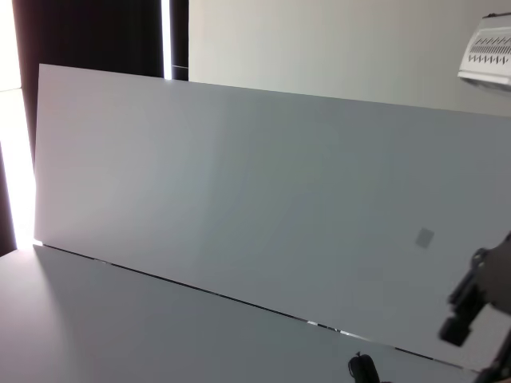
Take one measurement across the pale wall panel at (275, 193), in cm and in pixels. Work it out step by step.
Real size ≈ 38.9 cm
Endpoints: (262, 307), (287, 93)
Size in pixels = √((287 - 262)² + (307 - 93)²) = 215 px
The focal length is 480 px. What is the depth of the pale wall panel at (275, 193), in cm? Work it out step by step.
Depth = focal length × real size / size in pixels = 480 × 38.9 / 215 = 86.8 cm
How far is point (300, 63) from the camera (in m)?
2.122
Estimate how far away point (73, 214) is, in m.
1.031
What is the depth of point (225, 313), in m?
0.879
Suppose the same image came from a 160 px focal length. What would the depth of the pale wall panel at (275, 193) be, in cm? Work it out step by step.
Depth = focal length × real size / size in pixels = 160 × 38.9 / 215 = 28.9 cm
